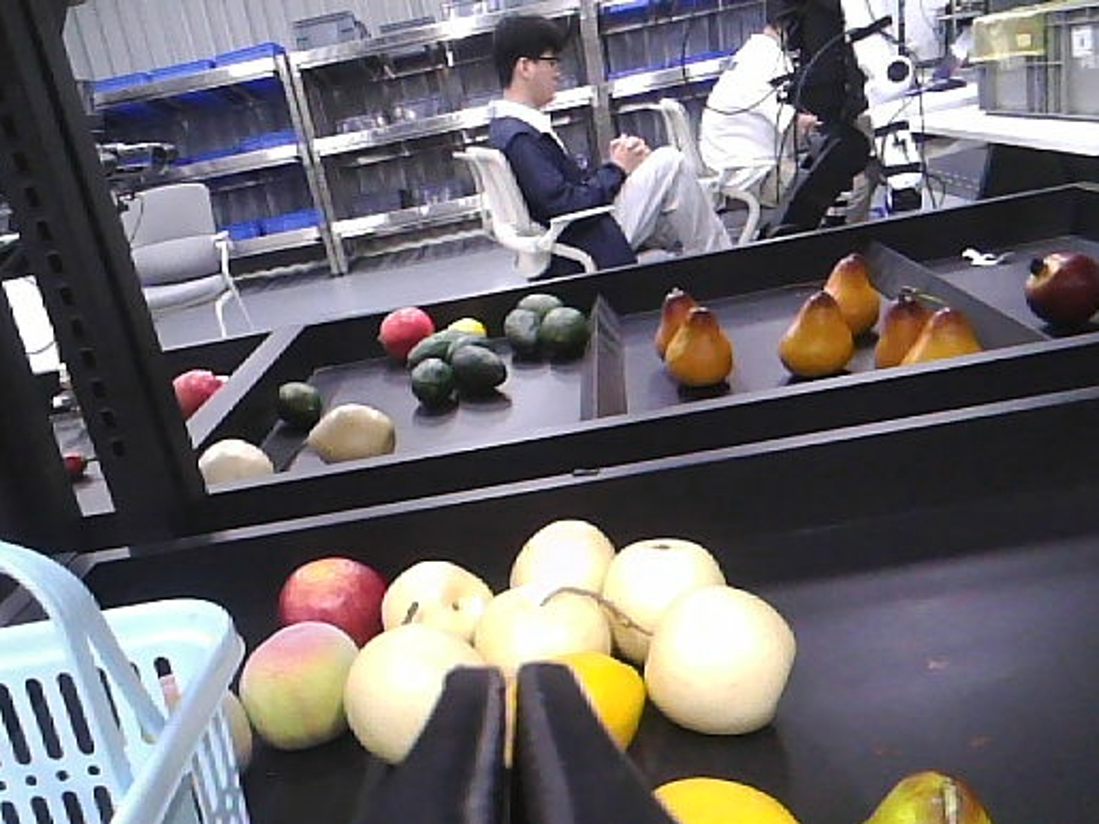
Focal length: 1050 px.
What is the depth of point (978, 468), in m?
0.791
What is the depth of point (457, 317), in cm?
157.6
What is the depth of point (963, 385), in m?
0.881
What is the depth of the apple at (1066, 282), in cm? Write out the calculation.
Actual span ≈ 7.5 cm
Edges: (1066, 252), (1066, 325)
Span in the image = 325 - 252 = 73 px
Depth = focal length · actual span / span in the image = 1050 · 7.5 / 73 = 107.9 cm
